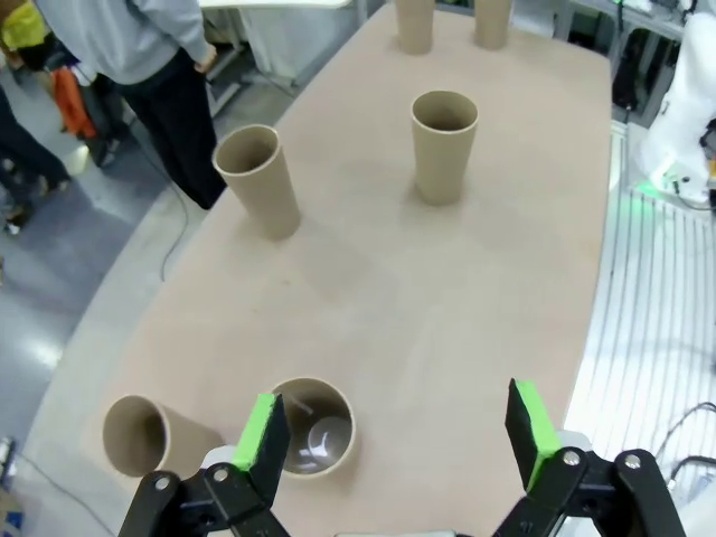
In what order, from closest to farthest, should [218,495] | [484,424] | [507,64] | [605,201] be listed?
[218,495] < [484,424] < [605,201] < [507,64]

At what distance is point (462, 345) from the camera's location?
0.502 m

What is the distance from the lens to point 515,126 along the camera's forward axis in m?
0.668

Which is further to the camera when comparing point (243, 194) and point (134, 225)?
point (134, 225)

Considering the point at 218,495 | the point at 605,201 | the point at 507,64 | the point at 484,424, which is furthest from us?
the point at 507,64

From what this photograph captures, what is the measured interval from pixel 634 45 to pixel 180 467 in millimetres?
3051

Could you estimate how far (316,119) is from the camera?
717 millimetres

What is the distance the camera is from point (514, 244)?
0.560 metres

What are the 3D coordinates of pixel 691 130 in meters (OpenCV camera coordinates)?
(0.693, -0.306, 0.605)

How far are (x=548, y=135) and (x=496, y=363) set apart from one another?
1.426 feet

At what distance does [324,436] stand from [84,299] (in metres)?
1.765

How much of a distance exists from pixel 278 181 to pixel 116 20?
766 millimetres

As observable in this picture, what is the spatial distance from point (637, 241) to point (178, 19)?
1190 millimetres

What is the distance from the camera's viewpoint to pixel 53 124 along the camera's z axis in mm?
2430

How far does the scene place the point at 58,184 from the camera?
2.017 meters

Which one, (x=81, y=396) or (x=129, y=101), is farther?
(x=81, y=396)

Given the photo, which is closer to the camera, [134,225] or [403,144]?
[403,144]

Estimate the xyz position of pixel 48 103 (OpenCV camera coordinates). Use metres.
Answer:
(-2.810, -1.557, 2.628)

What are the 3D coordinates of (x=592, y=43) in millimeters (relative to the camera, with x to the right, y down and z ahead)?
(1522, -1537, 2051)

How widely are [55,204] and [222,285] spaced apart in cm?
225.3

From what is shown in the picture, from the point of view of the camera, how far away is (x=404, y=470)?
1.439ft

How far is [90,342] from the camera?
1548mm

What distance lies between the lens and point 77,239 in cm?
182.4
